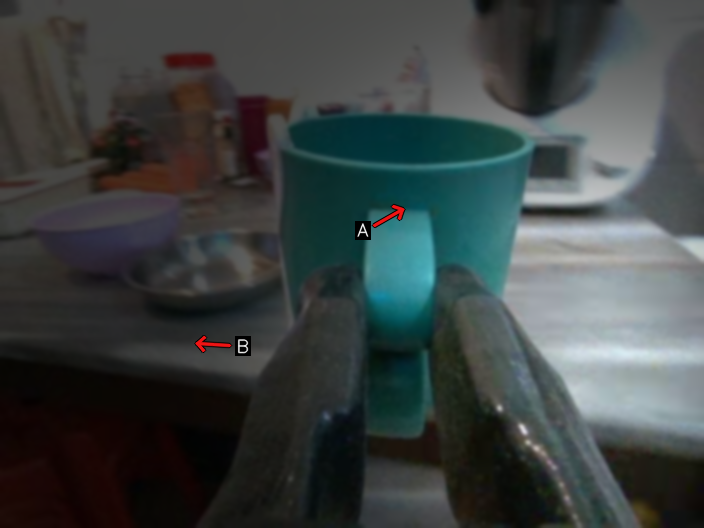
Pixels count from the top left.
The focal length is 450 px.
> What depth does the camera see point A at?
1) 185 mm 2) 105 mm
2) 105 mm
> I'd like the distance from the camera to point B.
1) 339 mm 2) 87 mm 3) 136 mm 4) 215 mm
1) 339 mm
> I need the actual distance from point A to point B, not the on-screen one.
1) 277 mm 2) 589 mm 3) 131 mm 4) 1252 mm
1) 277 mm
